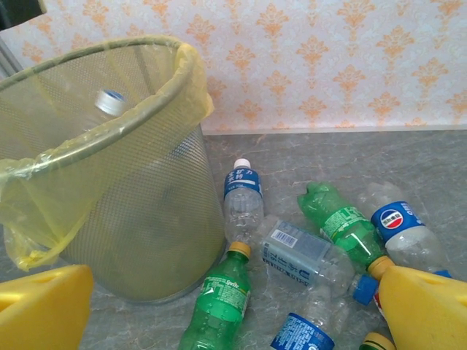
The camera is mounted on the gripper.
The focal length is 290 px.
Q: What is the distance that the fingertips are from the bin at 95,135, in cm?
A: 15.8 cm
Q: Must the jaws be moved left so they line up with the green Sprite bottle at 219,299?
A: yes
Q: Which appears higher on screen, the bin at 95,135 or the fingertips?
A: the bin at 95,135
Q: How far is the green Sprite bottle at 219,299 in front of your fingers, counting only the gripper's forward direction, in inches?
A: 6.5 in
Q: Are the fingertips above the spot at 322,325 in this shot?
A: yes
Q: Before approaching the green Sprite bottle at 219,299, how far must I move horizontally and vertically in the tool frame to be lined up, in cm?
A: left 2.0 cm, down 20.4 cm
